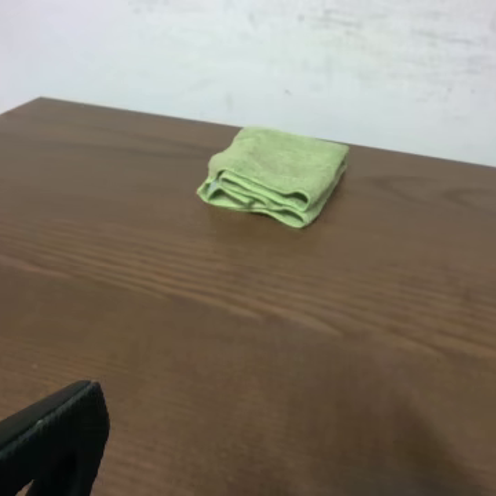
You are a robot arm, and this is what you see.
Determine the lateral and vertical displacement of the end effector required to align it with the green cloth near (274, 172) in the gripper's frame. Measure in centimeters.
left: 3.5; down: 6.1

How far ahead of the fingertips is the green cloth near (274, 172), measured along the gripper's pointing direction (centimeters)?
37.8

